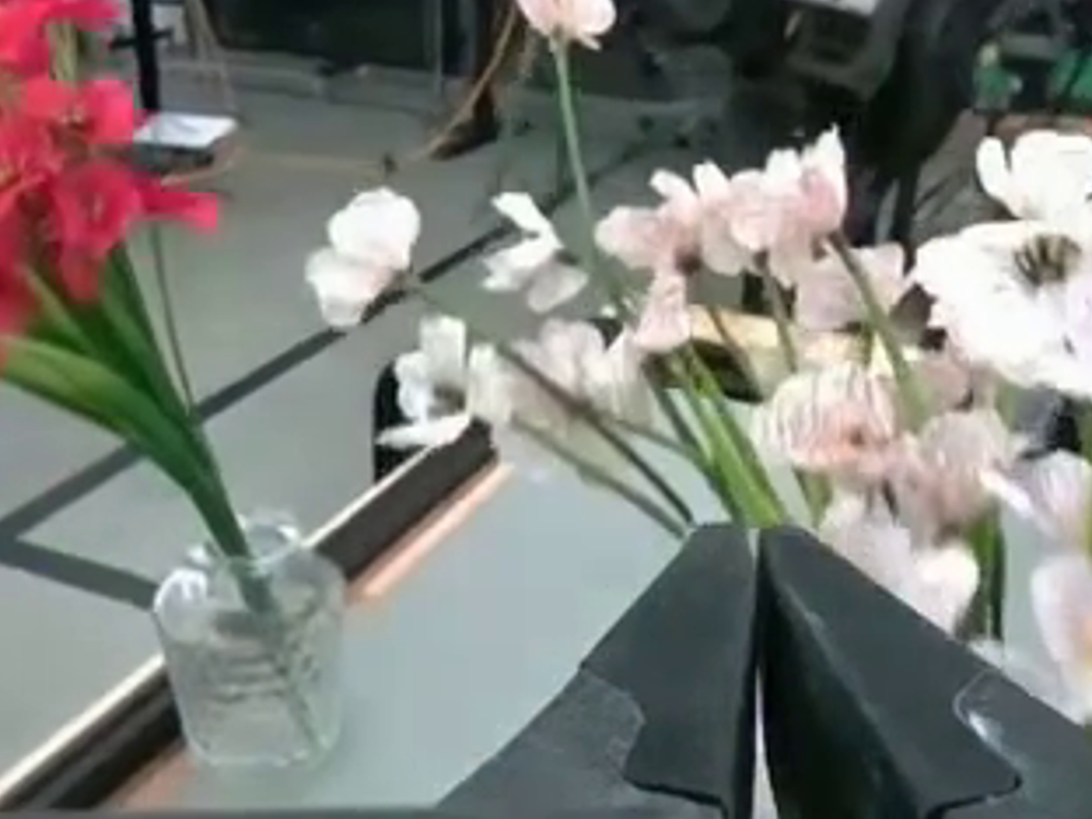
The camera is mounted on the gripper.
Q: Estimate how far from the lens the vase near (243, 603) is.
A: Its depth is about 43.0 cm.
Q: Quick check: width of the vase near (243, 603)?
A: It's about 6.7 cm across.
